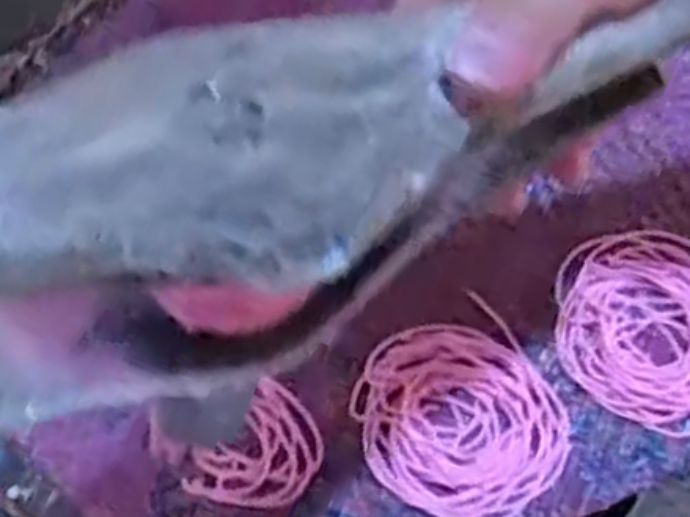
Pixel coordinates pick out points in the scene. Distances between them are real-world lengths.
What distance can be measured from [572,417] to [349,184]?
0.711ft

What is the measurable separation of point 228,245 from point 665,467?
0.812ft

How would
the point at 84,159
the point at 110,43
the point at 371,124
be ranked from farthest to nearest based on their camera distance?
the point at 110,43
the point at 371,124
the point at 84,159

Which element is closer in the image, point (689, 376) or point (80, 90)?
point (80, 90)

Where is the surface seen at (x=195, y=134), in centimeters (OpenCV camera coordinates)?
(-3.2, -2.6, 22.9)

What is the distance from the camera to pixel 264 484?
1.321ft

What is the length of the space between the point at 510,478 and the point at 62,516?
0.557 ft

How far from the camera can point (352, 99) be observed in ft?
0.80

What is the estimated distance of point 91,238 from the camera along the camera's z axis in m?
0.21

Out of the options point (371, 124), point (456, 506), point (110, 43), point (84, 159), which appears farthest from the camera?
point (110, 43)

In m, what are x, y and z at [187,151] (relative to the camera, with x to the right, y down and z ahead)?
(-0.033, -0.022, 0.225)

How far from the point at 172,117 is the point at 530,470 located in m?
0.23

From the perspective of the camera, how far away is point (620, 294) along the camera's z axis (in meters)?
0.44

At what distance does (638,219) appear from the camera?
0.46m

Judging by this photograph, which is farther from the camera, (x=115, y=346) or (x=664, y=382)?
(x=664, y=382)

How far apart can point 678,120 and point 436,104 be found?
0.905 feet

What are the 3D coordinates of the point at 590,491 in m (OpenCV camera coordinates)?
(0.093, 0.088, 0.401)

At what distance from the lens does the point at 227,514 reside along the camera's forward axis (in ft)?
1.31

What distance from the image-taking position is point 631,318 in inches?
17.21

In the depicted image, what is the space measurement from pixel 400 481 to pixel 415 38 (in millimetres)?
197

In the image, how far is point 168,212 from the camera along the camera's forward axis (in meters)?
0.22

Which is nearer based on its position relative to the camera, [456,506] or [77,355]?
[77,355]

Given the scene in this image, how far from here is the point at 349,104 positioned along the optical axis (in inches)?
9.54
